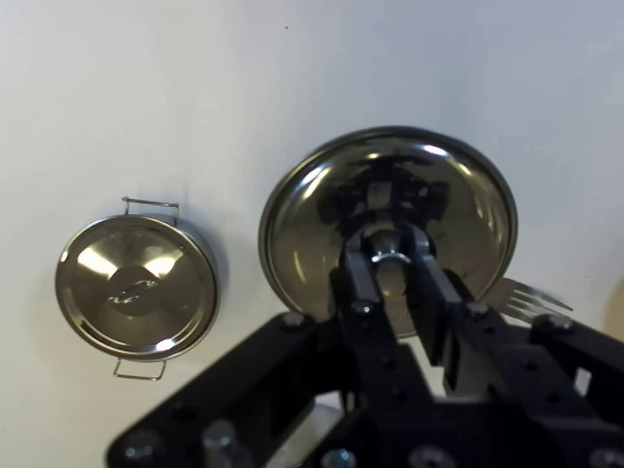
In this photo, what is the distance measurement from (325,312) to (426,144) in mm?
84

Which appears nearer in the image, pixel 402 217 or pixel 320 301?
pixel 402 217

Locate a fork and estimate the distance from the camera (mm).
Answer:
(525, 299), 353 mm

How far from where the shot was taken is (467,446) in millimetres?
77

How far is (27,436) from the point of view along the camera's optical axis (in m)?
0.378

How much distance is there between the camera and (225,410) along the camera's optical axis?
3.51 inches

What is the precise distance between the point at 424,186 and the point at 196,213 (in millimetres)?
190

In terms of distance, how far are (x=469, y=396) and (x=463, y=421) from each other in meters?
0.025

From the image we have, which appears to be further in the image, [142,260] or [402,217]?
[142,260]

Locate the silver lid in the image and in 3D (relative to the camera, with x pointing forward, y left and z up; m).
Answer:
(307, 228), at (0.196, 0.002, 0.002)

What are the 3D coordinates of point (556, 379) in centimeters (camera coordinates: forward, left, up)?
(9.5, -4.8, -2.9)

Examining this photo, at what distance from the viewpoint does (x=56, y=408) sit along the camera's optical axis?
37.2cm

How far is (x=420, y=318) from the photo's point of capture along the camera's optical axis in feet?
0.501

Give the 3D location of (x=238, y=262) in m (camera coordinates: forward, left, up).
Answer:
(0.343, 0.053, -0.021)

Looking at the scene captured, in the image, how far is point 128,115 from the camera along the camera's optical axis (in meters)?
0.314

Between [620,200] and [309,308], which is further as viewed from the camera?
[620,200]

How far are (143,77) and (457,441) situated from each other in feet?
0.978

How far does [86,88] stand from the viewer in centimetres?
30.9

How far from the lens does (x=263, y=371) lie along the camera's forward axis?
100mm

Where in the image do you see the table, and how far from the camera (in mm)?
[197,98], 311 mm
